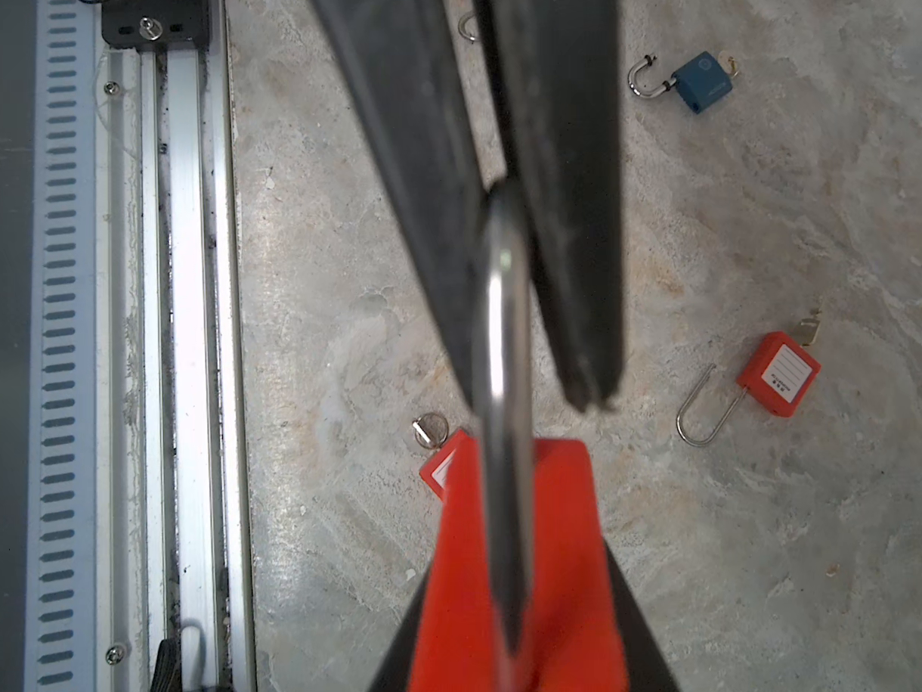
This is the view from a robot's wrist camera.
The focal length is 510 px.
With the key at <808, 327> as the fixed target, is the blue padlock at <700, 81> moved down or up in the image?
Down.

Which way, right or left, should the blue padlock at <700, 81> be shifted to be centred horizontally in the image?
Left.

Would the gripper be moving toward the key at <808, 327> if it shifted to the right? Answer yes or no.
Yes.

